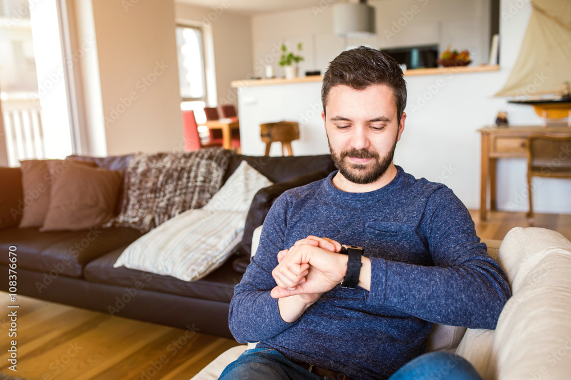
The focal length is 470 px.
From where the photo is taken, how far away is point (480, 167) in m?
4.14

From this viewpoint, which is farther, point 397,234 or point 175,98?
point 175,98

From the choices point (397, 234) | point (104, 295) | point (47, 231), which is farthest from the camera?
point (47, 231)

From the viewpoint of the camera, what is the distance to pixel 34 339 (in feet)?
7.43

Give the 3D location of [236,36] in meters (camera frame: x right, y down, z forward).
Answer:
(-0.93, -2.91, 8.88)

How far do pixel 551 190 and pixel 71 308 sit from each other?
3.85 metres

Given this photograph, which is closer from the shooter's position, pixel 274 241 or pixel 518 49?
pixel 274 241

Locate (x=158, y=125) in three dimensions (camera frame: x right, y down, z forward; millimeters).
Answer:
(-1347, -687, 4953)

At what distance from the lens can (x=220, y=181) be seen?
259 centimetres

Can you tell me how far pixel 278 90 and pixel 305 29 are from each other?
162 inches

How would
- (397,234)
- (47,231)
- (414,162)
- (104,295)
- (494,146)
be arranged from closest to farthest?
1. (397,234)
2. (104,295)
3. (47,231)
4. (494,146)
5. (414,162)

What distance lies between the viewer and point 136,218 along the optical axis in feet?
8.76

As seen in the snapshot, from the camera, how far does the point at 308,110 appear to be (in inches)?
195

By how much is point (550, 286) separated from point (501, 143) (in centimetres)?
324

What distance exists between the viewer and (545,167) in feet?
11.5

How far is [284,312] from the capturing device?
100cm

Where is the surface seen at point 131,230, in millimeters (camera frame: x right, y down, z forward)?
(-859, 225, 2607)

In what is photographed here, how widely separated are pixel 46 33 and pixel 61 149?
1.04 metres

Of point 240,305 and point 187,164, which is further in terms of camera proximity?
point 187,164

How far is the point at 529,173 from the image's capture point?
11.8ft

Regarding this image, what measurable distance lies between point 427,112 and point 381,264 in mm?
3758

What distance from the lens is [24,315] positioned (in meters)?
2.56

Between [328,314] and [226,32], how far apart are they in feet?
27.3
